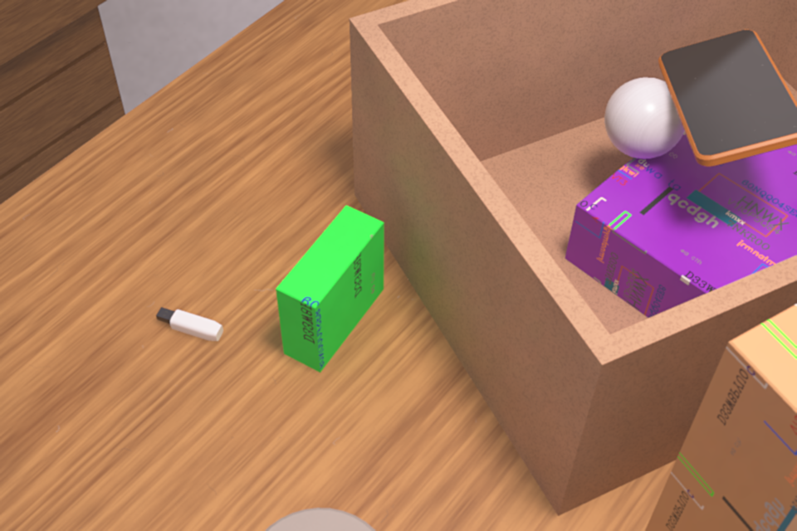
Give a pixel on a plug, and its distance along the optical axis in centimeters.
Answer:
[191, 323], 73.9 centimeters

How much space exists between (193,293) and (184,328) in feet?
0.124

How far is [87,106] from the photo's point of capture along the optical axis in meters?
1.714

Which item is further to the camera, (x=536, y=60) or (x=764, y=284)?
(x=536, y=60)

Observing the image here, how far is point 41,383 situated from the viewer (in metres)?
0.720

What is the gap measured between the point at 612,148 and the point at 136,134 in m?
0.385

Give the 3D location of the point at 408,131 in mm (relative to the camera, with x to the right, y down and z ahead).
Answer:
(6, -84, 671)

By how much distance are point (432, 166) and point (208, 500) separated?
250mm

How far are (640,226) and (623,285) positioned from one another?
48 millimetres

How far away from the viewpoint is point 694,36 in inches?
33.87

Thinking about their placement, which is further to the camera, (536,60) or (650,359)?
(536,60)

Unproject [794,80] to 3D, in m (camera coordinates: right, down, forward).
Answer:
(0.335, -0.157, 0.905)

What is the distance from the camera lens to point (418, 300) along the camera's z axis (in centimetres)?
76.8

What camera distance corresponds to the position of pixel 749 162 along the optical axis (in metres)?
0.769

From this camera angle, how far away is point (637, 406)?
59.2 cm

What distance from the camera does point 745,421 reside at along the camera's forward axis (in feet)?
1.397

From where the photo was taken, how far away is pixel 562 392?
1.935ft

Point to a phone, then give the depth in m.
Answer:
(730,98), 0.694 m

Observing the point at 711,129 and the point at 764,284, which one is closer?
the point at 764,284
